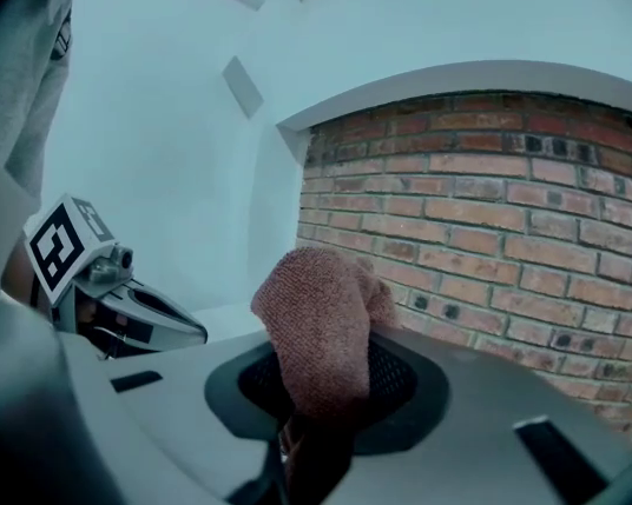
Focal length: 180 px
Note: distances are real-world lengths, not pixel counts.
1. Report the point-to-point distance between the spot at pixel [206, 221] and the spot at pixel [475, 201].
29.8 inches
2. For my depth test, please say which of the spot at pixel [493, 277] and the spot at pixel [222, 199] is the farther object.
The spot at pixel [222, 199]
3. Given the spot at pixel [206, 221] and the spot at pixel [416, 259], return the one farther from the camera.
The spot at pixel [206, 221]
